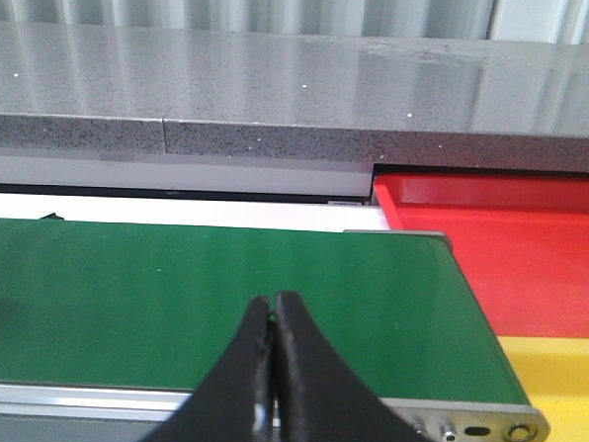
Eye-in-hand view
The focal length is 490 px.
Q1. How close are the fingertips to the yellow tray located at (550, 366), distance-wise?
A1. 27.4 cm

Q2. How far ahead, along the approach direction, is the green conveyor belt from the gripper fingers?
A2. 14.6 cm

Q3. Where does the green conveyor belt sit laterally compared with the fingertips?
A3. Left: 8.5 cm

